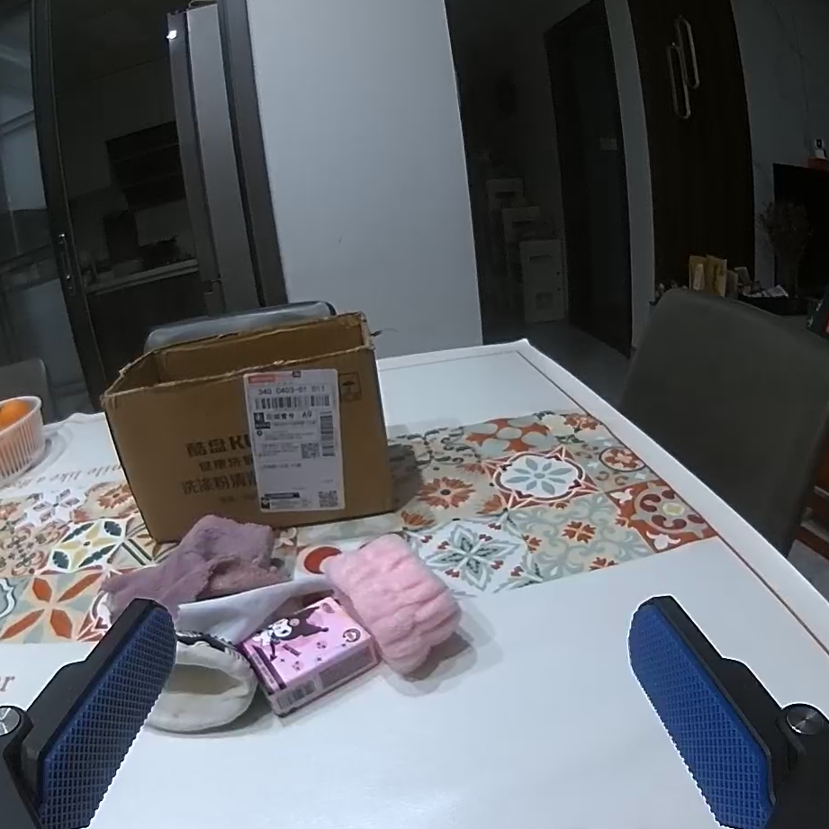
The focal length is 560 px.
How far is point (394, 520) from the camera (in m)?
0.47
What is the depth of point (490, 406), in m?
0.68
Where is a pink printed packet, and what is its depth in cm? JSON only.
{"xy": [312, 653], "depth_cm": 30.5}
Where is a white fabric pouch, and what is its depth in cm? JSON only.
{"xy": [204, 689], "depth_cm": 28.9}
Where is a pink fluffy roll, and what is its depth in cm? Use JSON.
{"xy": [398, 603], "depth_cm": 30.5}
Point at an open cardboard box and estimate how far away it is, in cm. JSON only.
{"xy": [254, 428], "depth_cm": 43.5}
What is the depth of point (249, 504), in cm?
46.5
